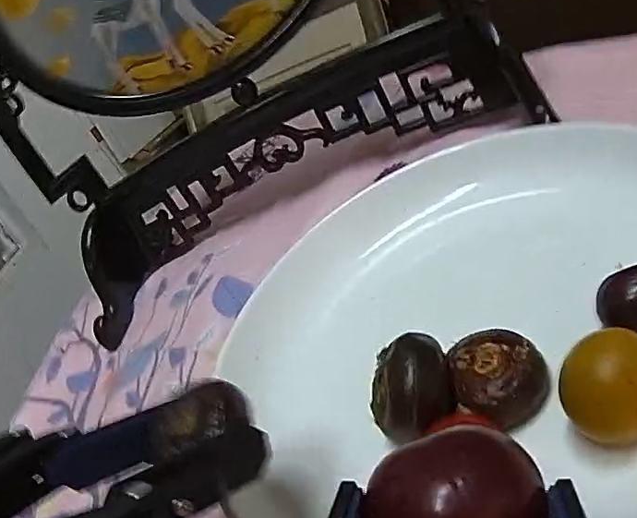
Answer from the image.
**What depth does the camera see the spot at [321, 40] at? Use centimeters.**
117.3 cm

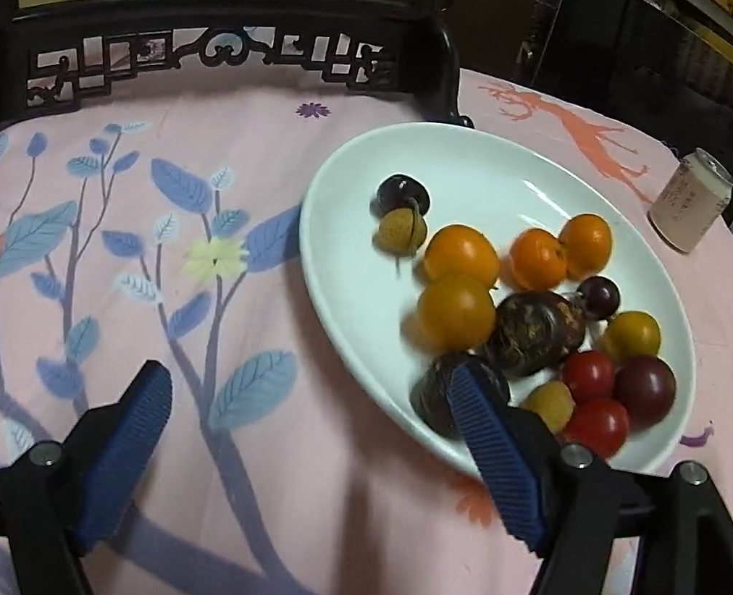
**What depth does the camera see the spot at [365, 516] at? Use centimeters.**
16.2 cm

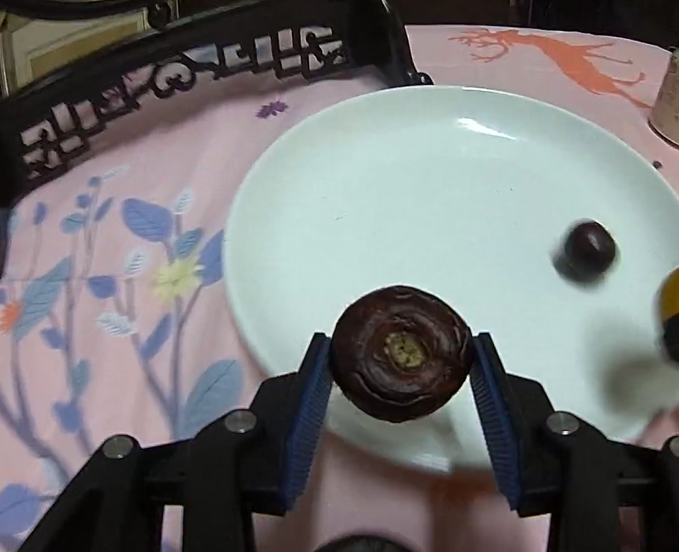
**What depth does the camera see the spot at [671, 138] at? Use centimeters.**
27.4 cm

